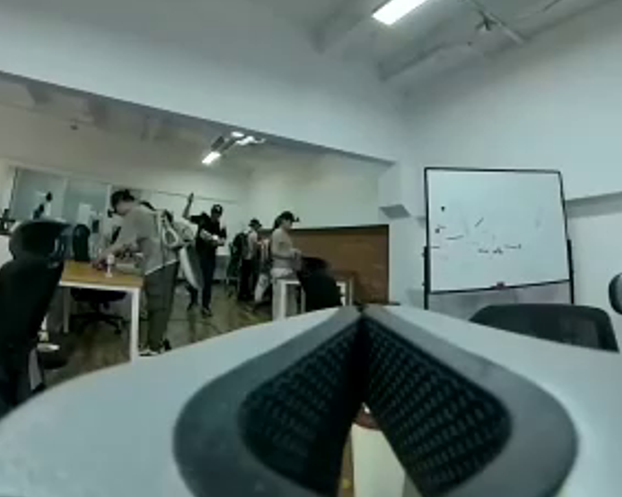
real distance the spot at pixel (495, 253) to the spot at pixel (431, 221) (meters):
0.53
the spot at pixel (495, 253) depth estimate (meters):
2.19
lens-to-spot at pixel (601, 227) distance (meters):
2.02
distance camera to the spot at pixel (157, 245) (meters):
2.93
